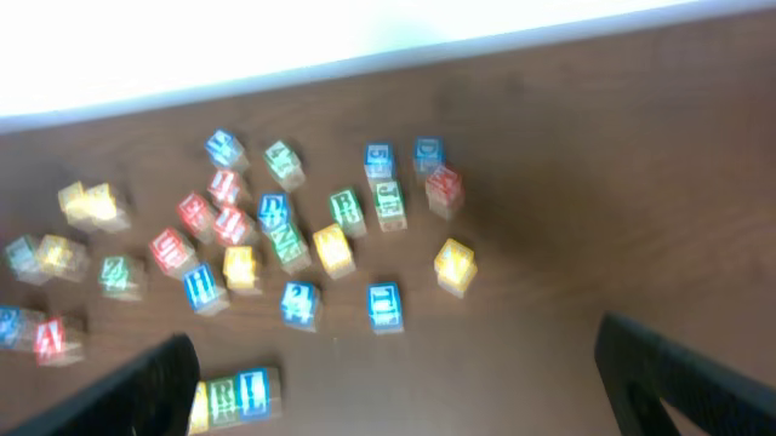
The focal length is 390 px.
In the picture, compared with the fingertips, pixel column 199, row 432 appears lower.
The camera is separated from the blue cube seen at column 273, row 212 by 43.2 centimeters.
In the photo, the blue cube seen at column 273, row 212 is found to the left of the gripper.
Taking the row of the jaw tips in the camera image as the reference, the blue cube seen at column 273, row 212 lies above it.
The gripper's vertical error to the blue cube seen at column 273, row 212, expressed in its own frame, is 10.5 centimeters down.
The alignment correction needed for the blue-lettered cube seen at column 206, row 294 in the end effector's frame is 19.0 centimeters left and 17.7 centimeters down.
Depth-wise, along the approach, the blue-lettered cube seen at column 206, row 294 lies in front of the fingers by 26.9 centimeters.
